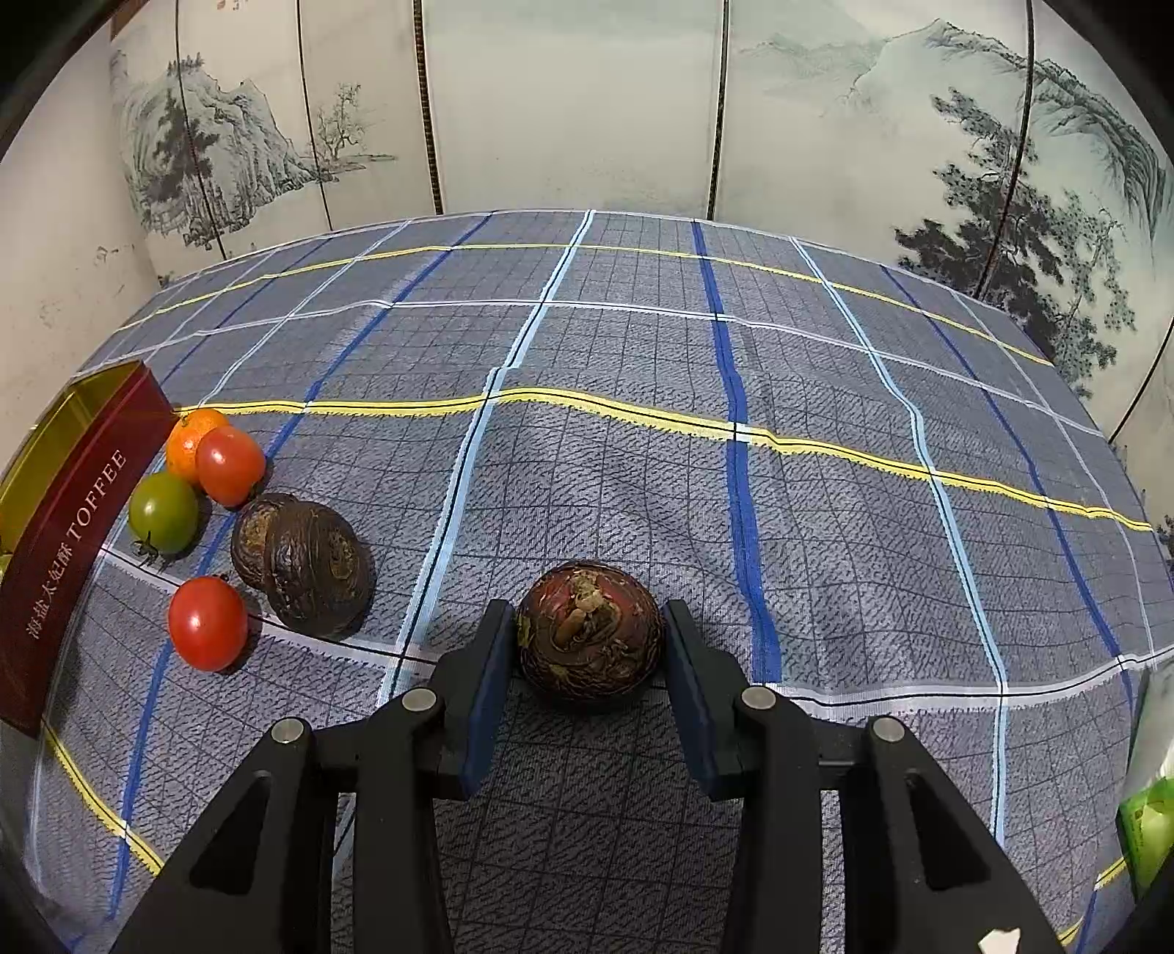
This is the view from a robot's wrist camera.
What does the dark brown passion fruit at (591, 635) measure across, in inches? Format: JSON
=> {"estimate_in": 1.5}
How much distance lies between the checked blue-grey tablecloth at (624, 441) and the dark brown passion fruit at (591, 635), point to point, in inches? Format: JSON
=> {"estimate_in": 3.5}
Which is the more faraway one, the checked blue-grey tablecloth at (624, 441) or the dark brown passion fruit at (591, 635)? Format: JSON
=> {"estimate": "checked blue-grey tablecloth"}
